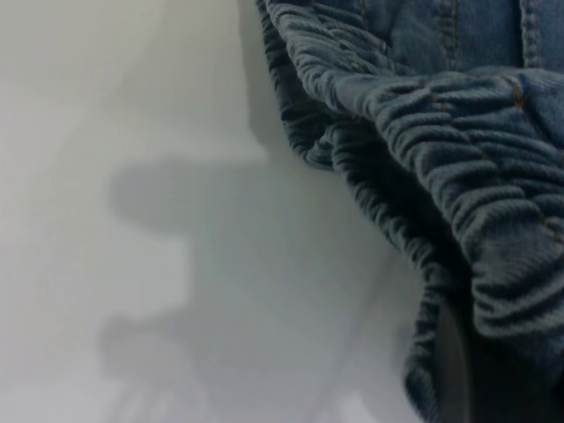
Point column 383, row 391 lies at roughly 250 mm from the camera.
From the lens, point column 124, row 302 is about 233 mm away.
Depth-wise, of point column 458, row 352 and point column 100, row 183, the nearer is point column 458, row 352.
